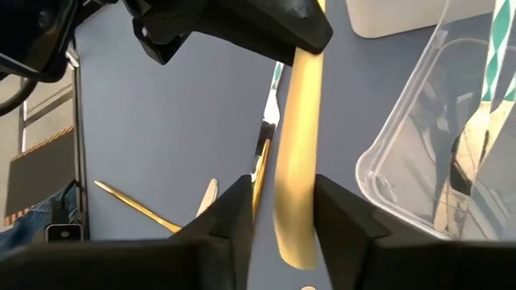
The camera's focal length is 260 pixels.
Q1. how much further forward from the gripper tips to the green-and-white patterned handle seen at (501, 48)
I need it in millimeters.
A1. 93 mm.

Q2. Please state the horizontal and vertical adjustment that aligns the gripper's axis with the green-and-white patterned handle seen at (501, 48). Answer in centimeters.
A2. Right: 15.5 cm and up: 5.5 cm.

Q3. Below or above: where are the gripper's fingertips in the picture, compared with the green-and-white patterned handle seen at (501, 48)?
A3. Below.

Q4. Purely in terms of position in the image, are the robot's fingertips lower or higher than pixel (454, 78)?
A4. Lower.

